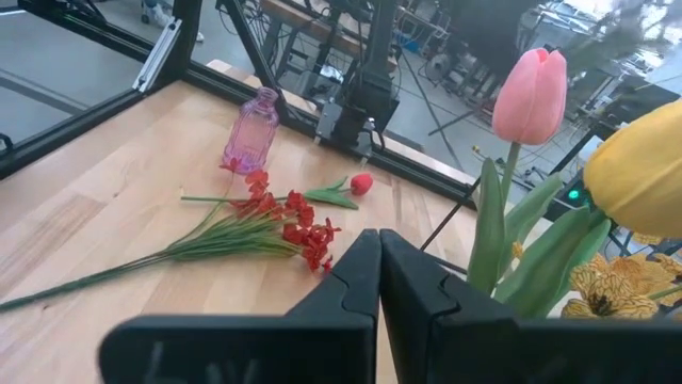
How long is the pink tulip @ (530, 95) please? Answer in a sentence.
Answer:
The longest visible dimension of the pink tulip @ (530, 95) is 0.048 metres.
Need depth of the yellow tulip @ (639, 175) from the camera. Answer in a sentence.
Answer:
The yellow tulip @ (639, 175) has a depth from the camera of 0.095 metres.
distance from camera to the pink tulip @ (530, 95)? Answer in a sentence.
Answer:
Relative to the camera, the pink tulip @ (530, 95) sits at a depth of 0.159 metres.
